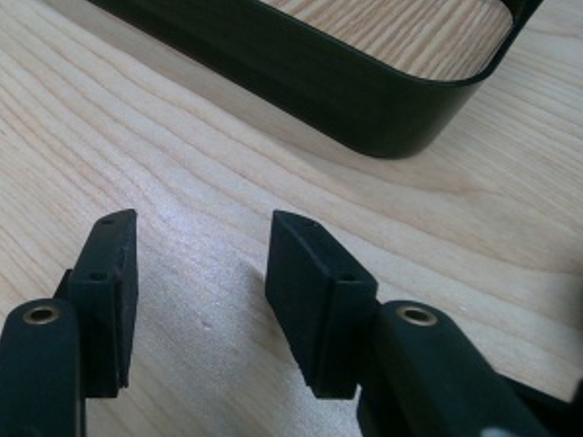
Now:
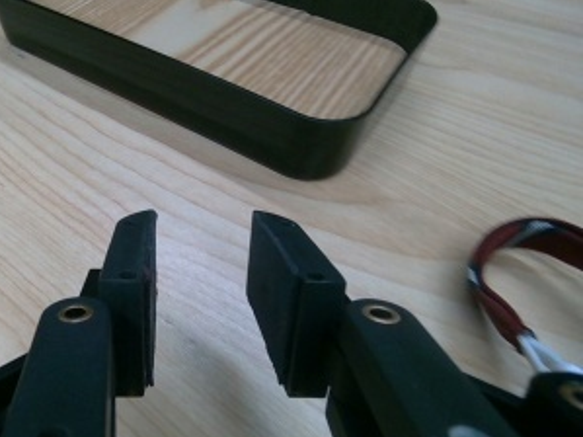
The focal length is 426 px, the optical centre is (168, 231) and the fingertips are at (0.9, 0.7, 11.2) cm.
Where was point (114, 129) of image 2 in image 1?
[144, 76]
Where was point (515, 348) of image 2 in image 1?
out of view
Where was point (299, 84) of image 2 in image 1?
[376, 38]
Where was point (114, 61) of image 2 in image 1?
out of view
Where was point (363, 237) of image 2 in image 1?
[450, 234]
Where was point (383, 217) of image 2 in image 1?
[475, 212]
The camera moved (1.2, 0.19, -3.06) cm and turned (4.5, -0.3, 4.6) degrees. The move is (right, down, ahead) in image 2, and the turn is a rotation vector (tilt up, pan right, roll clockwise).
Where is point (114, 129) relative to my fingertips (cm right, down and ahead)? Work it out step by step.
Same point in image 1: (144, 76)
Lens distortion: small
Corrected for the turn = (144, 76) rotated by (-4.5, 0.3, -4.6) degrees = (136, 115)
Disparity in x = 136 − 114 = 22 px
Pixels from centre = 136 − 168 = -32 px
Depth = (focal length × move right − pixels from centre × move ahead) ÷ disparity = (426 × 1.2 − (-32) × (-3.06)) ÷ 22 = (511.2 − 97.92) ÷ 22 = 413.28 ÷ 22 = 18.8 cm
Right of the camera = (x − centre x) × depth ÷ focal length = (114 − 168) × 18.8 ÷ 426 = -2.4 cm
Down from the camera = (y − centre y) × depth ÷ focal length = (129 − 231) × 18.8 ÷ 426 = -4.5 cm
From the fingertips = (right, down, depth) − fingertips = (-2.4, -4.5, 18.8) − (0.9, 0.7, 11.2) = (-3.3, -5.2, 7.6) cm
Between the fingers? no
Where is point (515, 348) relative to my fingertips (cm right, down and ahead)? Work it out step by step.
Same point in image 1: out of view, so can't triangulate
Estimated depth ≈ 12.4 cm
Right of the camera = (x − centre x) × depth ÷ focal length = (515 − 168) × 12.4 ÷ 426 = 10.1 cm
Down from the camera = (y − centre y) × depth ÷ focal length = (348 − 231) × 12.4 ÷ 426 = 3.4 cm
From the fingertips = (right, down, depth) − fingertips = (10.1, 3.4, 12.4) − (0.9, 0.7, 11.2) = (9.2, 2.7, 1.2) cm
Between the fingers? no
